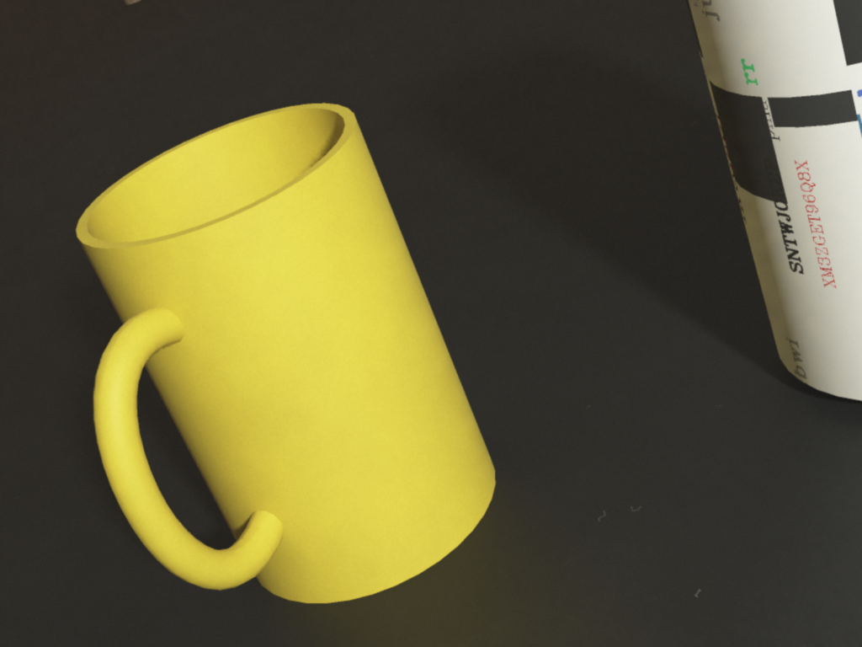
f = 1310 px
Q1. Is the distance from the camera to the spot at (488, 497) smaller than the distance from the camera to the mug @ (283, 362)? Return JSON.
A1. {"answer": false}

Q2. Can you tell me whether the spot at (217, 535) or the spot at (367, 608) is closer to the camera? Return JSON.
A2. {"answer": "spot at (367, 608)"}

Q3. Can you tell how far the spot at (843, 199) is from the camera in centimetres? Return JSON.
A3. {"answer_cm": 31.3}

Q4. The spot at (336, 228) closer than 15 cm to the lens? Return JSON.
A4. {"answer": false}

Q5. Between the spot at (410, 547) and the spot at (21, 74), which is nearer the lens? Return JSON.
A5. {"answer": "spot at (410, 547)"}

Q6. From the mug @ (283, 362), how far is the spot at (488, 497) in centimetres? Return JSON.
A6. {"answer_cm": 8.3}

